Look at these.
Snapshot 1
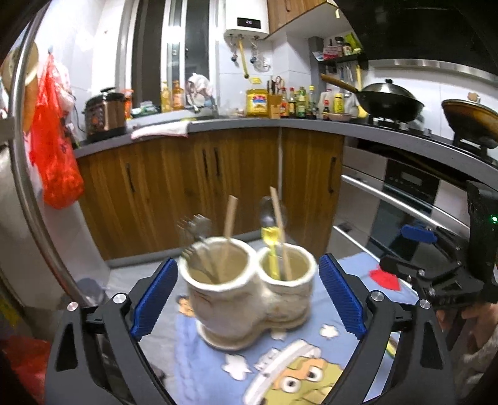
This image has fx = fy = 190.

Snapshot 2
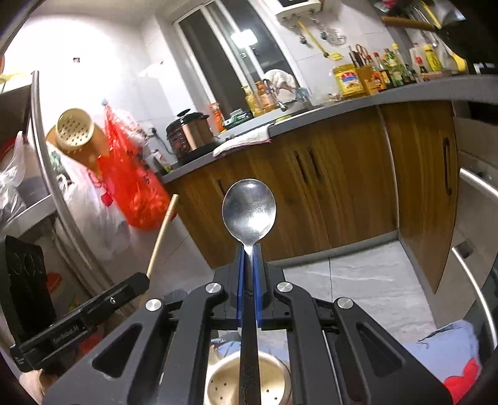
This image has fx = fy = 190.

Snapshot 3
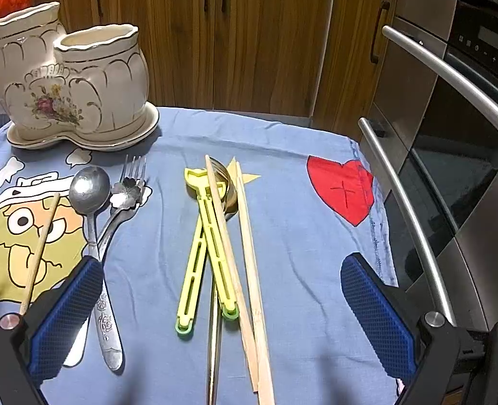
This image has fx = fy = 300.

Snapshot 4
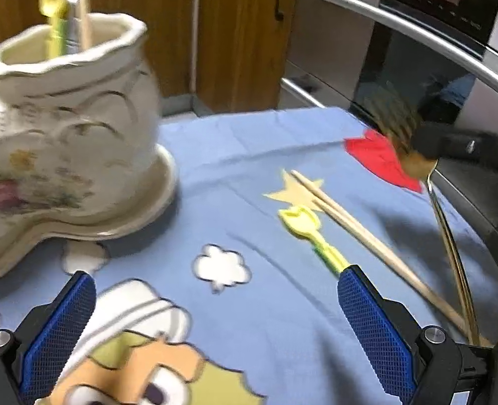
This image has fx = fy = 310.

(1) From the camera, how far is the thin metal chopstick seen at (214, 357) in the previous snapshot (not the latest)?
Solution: The estimated depth of the thin metal chopstick seen at (214, 357) in the previous snapshot (not the latest) from the camera is 6in.
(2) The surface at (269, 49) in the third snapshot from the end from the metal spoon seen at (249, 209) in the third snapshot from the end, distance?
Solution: The segment joining the surface at (269, 49) in the third snapshot from the end and the metal spoon seen at (249, 209) in the third snapshot from the end has a length of 65in.
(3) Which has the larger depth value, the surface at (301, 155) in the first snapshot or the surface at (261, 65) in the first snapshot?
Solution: Of the surface at (301, 155) in the first snapshot and the surface at (261, 65) in the first snapshot, the one farther from the camera is the surface at (261, 65) in the first snapshot.
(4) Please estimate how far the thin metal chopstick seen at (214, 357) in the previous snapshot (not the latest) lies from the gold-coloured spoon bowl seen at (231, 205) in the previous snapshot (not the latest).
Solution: The real-world distance between the thin metal chopstick seen at (214, 357) in the previous snapshot (not the latest) and the gold-coloured spoon bowl seen at (231, 205) in the previous snapshot (not the latest) is approximately 5in.
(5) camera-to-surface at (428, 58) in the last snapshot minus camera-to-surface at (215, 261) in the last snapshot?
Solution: Along the depth axis, the surface at (428, 58) in the last snapshot lies beyond the surface at (215, 261) in the last snapshot by 7in.
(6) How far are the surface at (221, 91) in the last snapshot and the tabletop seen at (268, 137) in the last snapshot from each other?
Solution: The segment joining the surface at (221, 91) in the last snapshot and the tabletop seen at (268, 137) in the last snapshot has a length of 29in.
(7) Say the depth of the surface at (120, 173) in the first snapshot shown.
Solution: Looking through the camera, the surface at (120, 173) in the first snapshot shown is about 32in away.
